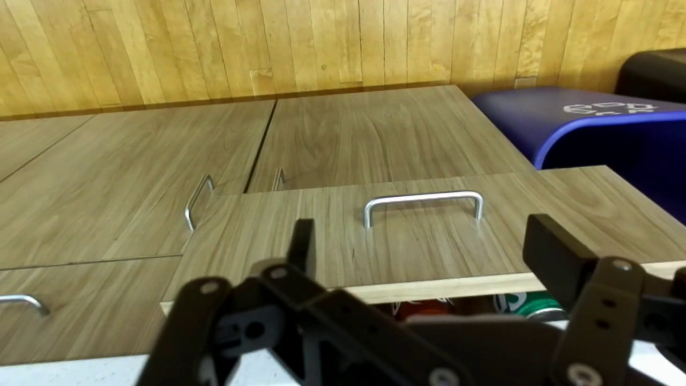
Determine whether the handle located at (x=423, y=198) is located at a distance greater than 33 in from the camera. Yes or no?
No
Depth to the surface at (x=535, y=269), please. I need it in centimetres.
Around 15.3 cm
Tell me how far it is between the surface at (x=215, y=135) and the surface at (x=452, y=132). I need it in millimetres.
Around 458 mm
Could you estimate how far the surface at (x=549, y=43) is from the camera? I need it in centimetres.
Around 99.8 cm
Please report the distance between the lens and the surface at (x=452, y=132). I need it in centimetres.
Around 71.2 cm
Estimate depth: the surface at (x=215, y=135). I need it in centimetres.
Around 78.0 cm
